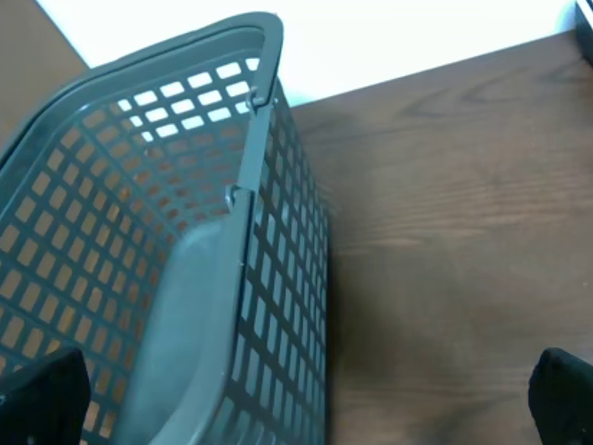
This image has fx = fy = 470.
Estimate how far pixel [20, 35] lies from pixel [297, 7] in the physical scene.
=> 41.3 cm
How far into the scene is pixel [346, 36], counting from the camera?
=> 72.6 cm
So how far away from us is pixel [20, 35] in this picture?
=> 68.0 cm
